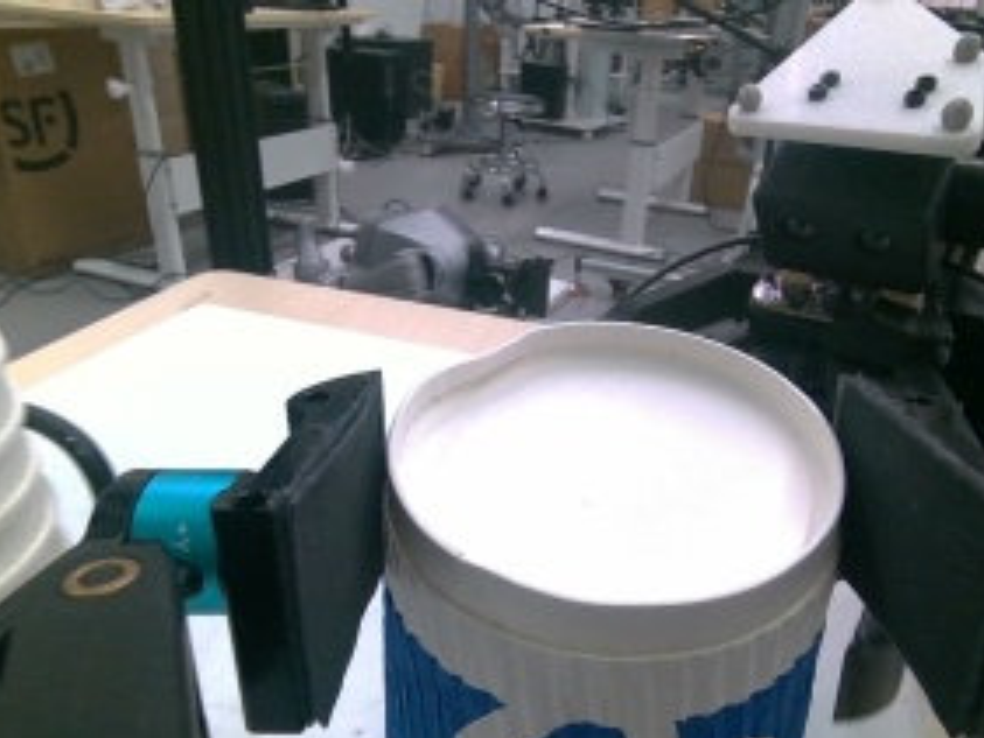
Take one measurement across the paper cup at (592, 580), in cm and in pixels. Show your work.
Actual size: about 5.2 cm
Opposite edges: (386, 580), (831, 580)
Size in the image = 831 - 386 = 445 px
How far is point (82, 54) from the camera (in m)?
2.139
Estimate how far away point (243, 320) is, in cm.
56.8
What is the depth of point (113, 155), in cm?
231.6
